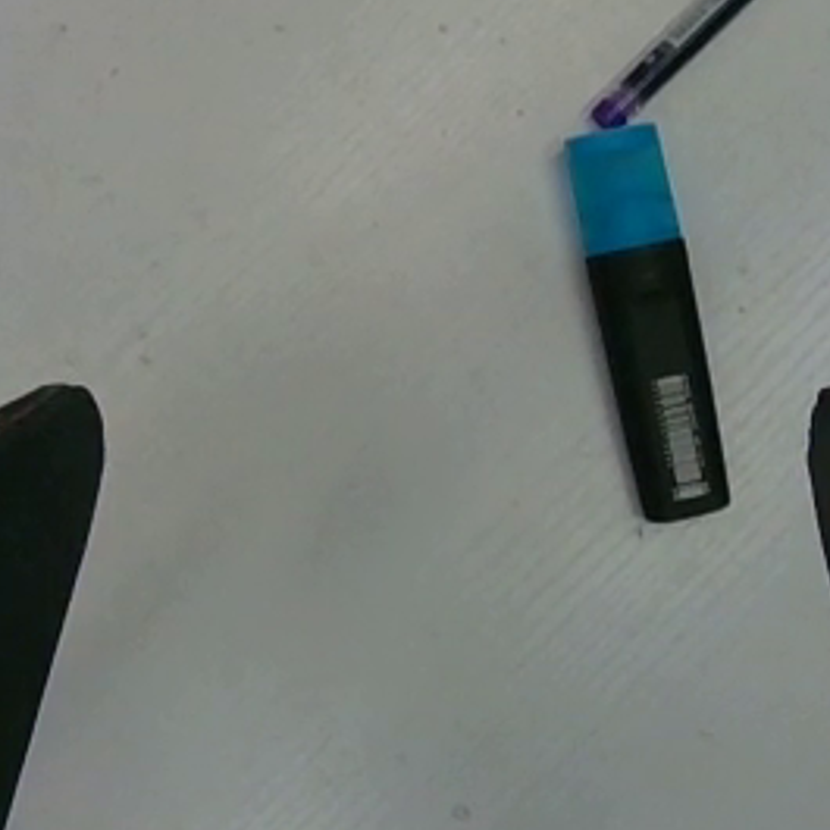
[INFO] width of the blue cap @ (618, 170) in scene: 2.5 centimeters
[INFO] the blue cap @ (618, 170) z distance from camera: 32.3 centimeters
